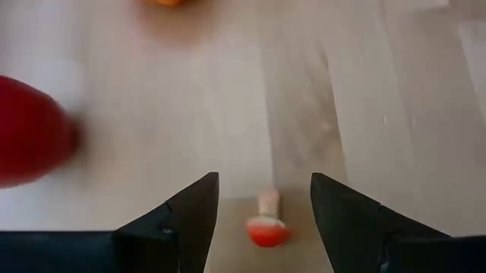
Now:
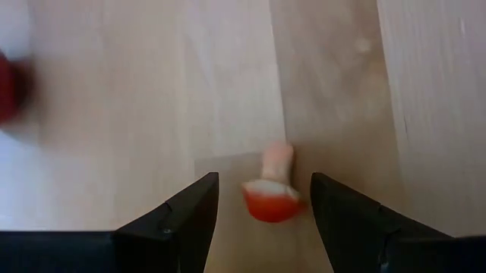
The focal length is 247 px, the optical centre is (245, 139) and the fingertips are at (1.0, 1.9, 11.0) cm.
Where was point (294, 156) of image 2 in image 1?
[280, 200]
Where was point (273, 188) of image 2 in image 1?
[267, 221]
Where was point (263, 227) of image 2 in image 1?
[260, 252]
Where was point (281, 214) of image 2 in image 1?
[274, 240]
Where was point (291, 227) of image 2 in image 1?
[280, 252]
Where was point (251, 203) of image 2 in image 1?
[252, 233]
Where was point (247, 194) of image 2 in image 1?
[249, 226]
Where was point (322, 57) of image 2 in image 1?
[299, 132]
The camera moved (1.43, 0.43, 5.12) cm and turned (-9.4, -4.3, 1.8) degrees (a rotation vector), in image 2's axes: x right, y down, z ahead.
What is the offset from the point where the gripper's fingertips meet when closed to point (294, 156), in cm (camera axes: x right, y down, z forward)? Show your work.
In image 1: (280, 200)
Lens distortion: small
Without the rotation = (280, 200) rotated by (9.4, 4.3, -1.8) degrees = (299, 157)
Disparity in x = 299 − 294 = 5 px, too small to triangulate
Depth ≈ 11.5 cm
Right of the camera = (x − centre x) × depth ÷ focal length = (294 − 245) × 11.5 ÷ 247 = 2.3 cm
Down from the camera = (y − centre y) × depth ÷ focal length = (156 − 139) × 11.5 ÷ 247 = 0.8 cm
From the fingertips = (right, down, depth) − fingertips = (2.3, 0.8, 11.5) − (1.0, 1.9, 11.0) = (1.3, -1.1, 0.5) cm
Would the fingertips close on that exact spot? maybe
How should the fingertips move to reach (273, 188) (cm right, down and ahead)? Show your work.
In image 1: (267, 221)
Lens distortion: small
Without the rotation = (267, 221) rotated by (9.4, 4.3, -1.8) degrees = (287, 178)
Disparity in x = 287 − 273 = 14 px
Pixels from centre = 287 − 245 = 42 px
Depth = (focal length × move right − pixels from centre × move ahead) ÷ disparity = (247 × 1.43 − 42 × 5.12) ÷ 14 = (353.21 − 215.04) ÷ 14 = 138.17 ÷ 14 = 9.9 cm
Right of the camera = (x − centre x) × depth ÷ focal length = (273 − 245) × 9.9 ÷ 247 = 1.1 cm
Down from the camera = (y − centre y) × depth ÷ focal length = (188 − 139) × 9.9 ÷ 247 = 2.0 cm
From the fingertips = (right, down, depth) − fingertips = (1.1, 2.0, 9.9) − (1.0, 1.9, 11.0) = (0.1, 0.1, -1.1) cm
Would the fingertips close on that exact spot? yes
